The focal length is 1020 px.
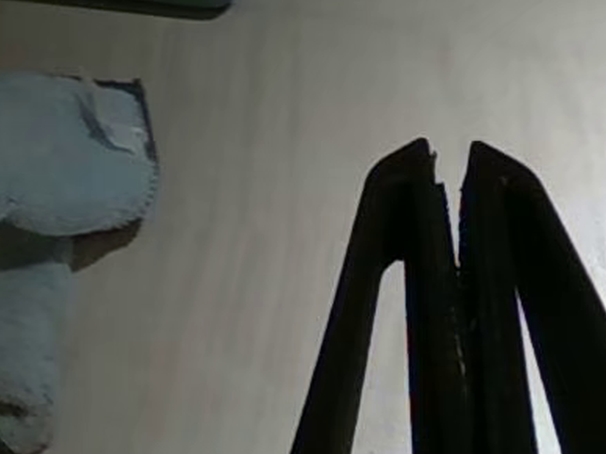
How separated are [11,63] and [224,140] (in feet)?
0.34

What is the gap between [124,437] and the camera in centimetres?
38.5

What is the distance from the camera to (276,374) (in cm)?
40.2

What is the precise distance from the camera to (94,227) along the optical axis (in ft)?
1.30

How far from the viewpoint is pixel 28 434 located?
1.215 feet

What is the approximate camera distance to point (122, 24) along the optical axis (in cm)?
48.3

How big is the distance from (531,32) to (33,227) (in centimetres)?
26.2

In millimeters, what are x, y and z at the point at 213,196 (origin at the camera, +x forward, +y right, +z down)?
(439, -37, -13)

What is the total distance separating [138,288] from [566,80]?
226 mm

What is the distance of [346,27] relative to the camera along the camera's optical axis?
0.49 metres

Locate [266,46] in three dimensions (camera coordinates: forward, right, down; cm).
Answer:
(48.3, -1.6, -8.5)

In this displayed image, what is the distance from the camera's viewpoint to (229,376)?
1.312 ft

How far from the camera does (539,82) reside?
483 mm

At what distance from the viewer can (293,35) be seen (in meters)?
0.49

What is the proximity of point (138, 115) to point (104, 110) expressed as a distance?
0.065 ft

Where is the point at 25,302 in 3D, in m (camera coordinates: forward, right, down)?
(0.386, -0.102, 0.028)
